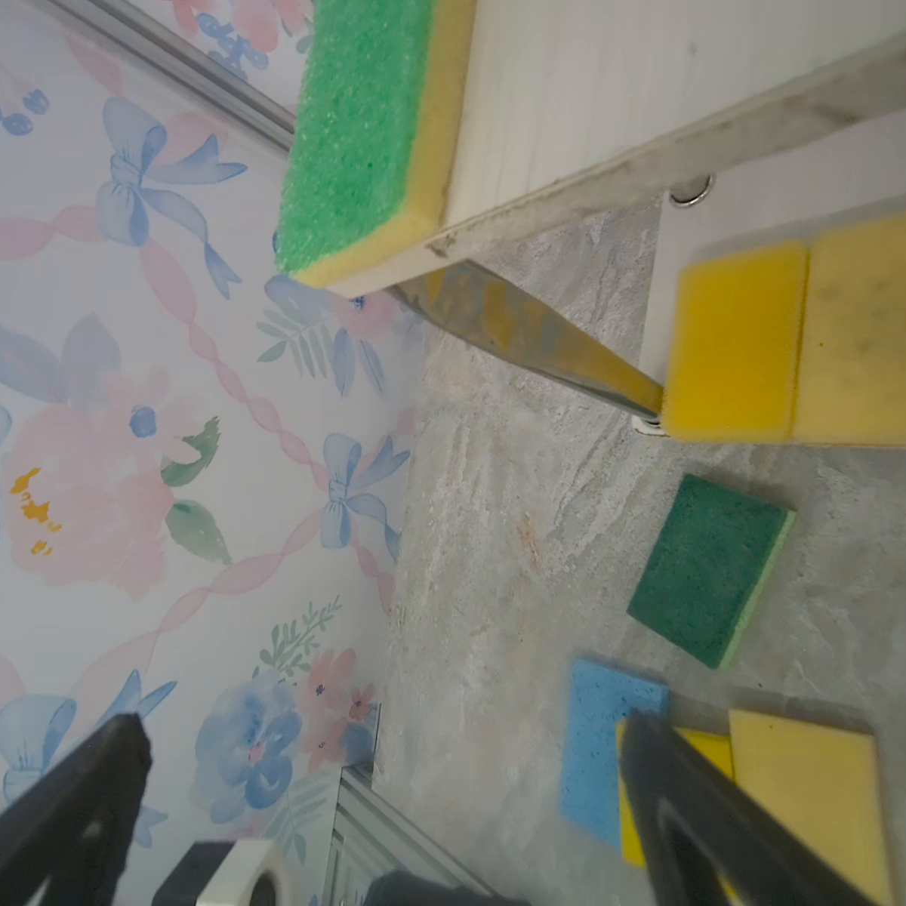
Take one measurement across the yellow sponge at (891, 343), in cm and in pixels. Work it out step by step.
Physical span ≈ 11.6 cm
Opposite edges: (885, 444), (900, 215)
Span in pixels = √((900 - 885)² + (444 - 215)²) = 229 px
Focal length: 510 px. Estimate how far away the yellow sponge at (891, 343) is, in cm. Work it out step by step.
Distance = focal length · physical span / span in pixels = 510 · 11.6 / 229 = 25.8 cm
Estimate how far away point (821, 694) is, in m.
0.324
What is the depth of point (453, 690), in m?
0.555
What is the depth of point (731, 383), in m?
0.313
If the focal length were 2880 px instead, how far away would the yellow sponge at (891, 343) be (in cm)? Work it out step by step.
Distance = focal length · physical span / span in pixels = 2880 · 11.6 / 229 = 145.9 cm
